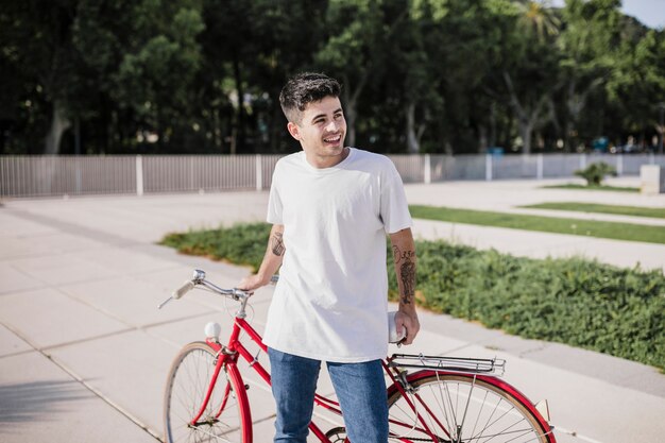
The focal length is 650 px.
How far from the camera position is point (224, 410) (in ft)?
9.70

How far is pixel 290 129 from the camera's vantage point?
2.50 metres

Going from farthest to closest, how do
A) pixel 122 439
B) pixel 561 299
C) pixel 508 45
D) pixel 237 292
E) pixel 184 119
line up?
pixel 508 45, pixel 184 119, pixel 561 299, pixel 122 439, pixel 237 292

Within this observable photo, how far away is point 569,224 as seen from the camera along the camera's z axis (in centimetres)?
1234

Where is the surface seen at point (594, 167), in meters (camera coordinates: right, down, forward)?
(9.79, -2.03, 24.38)

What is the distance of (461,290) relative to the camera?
6195mm

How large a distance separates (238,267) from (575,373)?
494 cm

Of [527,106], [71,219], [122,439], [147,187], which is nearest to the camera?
[122,439]

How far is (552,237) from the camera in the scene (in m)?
10.5

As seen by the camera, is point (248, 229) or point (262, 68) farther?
point (262, 68)

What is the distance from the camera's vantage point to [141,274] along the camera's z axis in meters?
7.98

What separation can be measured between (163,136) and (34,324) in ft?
92.5

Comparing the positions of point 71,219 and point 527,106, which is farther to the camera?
point 527,106

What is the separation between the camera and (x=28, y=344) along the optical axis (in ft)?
17.1

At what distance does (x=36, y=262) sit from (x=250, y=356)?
7.07m

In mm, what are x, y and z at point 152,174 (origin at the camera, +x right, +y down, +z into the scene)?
(-6304, -1636, 22828)

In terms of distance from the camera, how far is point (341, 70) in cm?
3159

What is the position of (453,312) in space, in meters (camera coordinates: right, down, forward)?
(1.12, 0.85, 6.06)

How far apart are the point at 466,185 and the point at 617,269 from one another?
2235 centimetres

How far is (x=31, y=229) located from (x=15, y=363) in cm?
845

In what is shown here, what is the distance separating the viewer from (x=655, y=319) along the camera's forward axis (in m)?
4.97

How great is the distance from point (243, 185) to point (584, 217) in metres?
14.3
